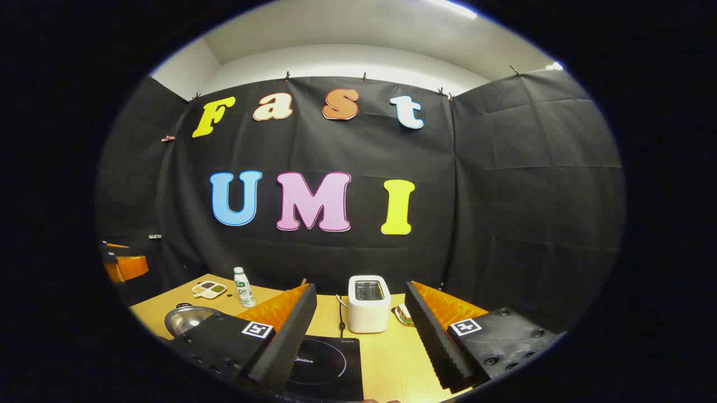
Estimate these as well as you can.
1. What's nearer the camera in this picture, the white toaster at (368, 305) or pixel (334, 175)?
white toaster at (368, 305)
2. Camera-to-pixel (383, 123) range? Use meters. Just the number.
0.904
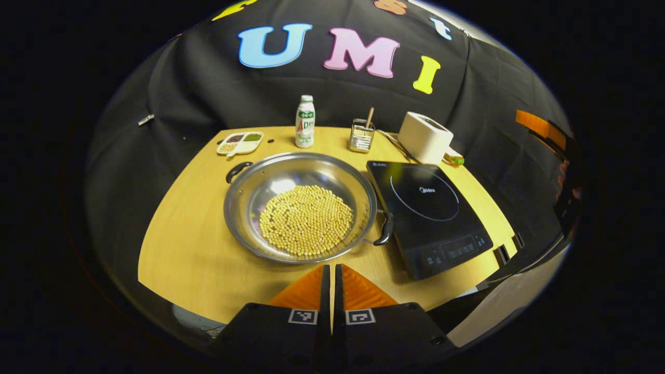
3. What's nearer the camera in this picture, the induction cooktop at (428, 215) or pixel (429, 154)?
induction cooktop at (428, 215)
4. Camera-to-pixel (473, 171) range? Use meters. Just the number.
0.803
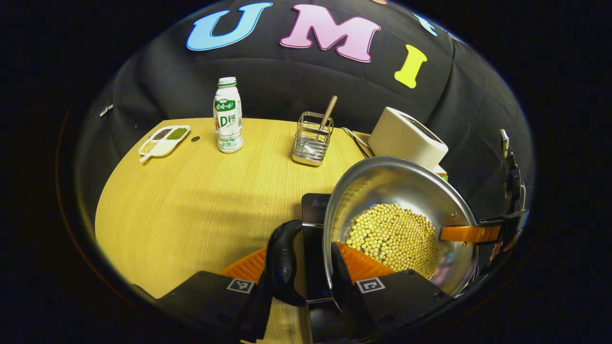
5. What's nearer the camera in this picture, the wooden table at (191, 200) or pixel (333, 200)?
pixel (333, 200)
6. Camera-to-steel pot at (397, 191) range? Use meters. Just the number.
0.238
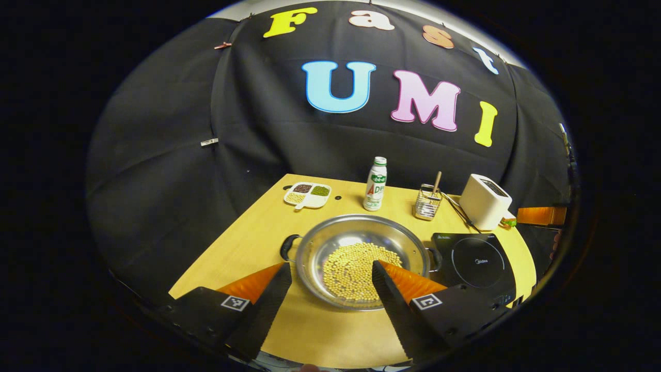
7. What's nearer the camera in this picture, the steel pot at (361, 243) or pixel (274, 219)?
steel pot at (361, 243)
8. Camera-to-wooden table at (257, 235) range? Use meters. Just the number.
0.422
